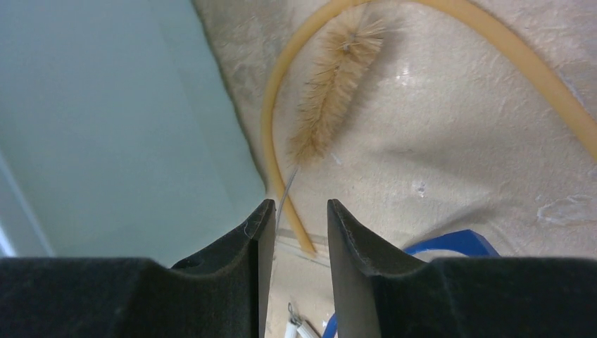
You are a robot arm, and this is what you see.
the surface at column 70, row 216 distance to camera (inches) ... 4.8
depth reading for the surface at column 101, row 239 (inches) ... 5.1
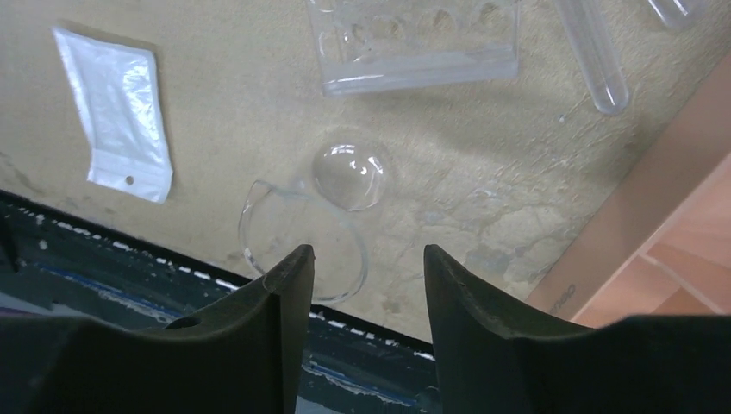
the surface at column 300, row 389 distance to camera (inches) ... 13.1
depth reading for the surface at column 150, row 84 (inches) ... 8.2
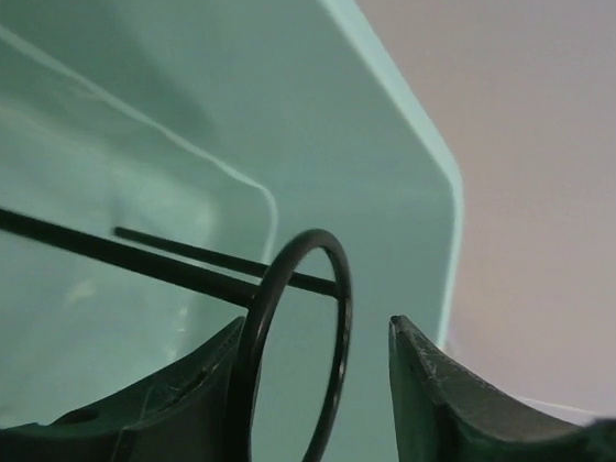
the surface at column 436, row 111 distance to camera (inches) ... 15.1
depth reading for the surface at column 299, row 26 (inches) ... 5.1
